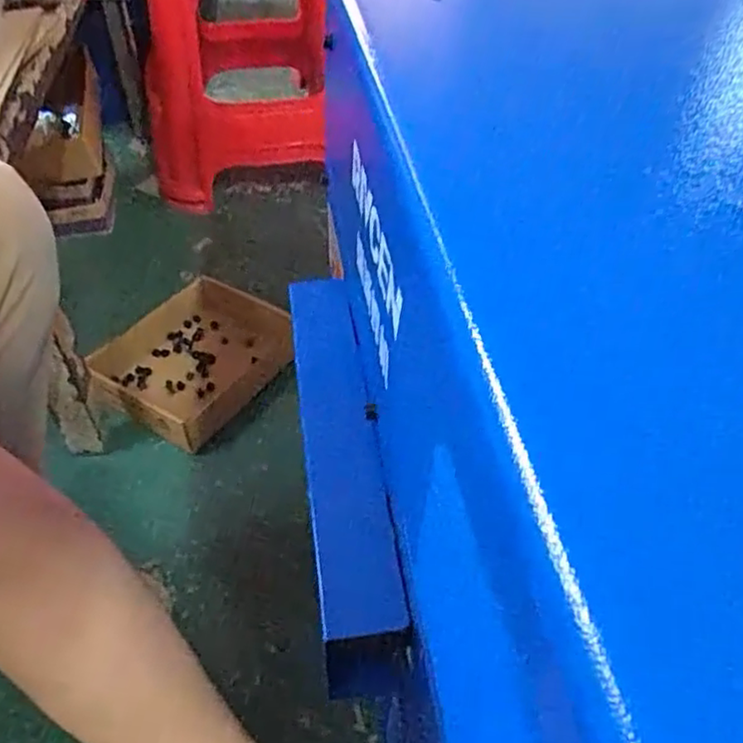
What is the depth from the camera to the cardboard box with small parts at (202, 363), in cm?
84.2
